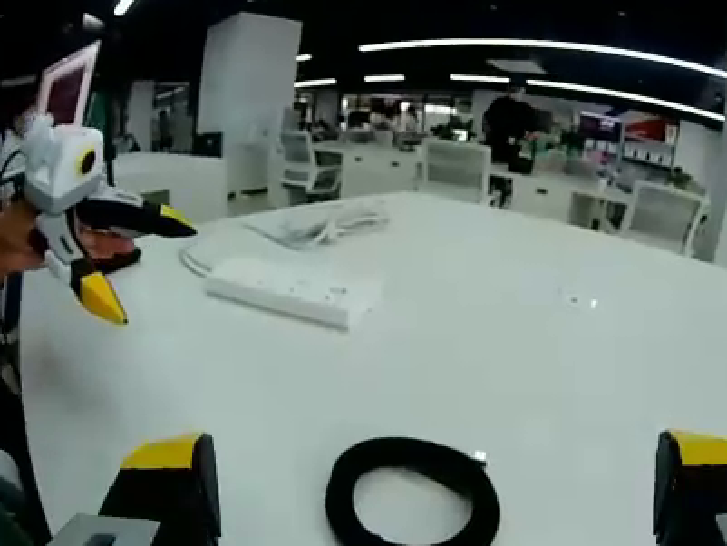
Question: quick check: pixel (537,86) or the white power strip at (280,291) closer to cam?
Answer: white power strip at (280,291)

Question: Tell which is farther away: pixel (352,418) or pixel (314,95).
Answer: pixel (314,95)

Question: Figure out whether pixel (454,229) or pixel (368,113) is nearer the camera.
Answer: pixel (454,229)

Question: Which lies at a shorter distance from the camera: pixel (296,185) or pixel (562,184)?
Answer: pixel (562,184)

